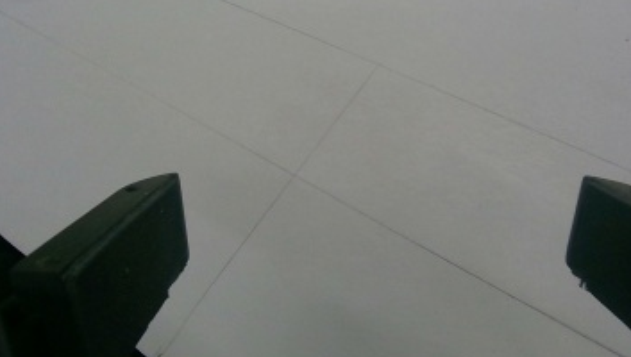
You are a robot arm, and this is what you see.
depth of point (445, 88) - 23 centimeters
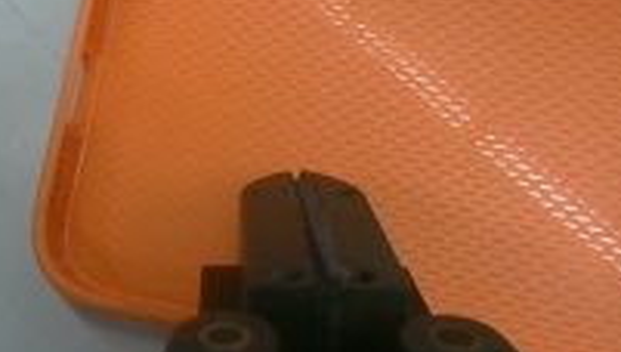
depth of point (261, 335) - 7 centimeters
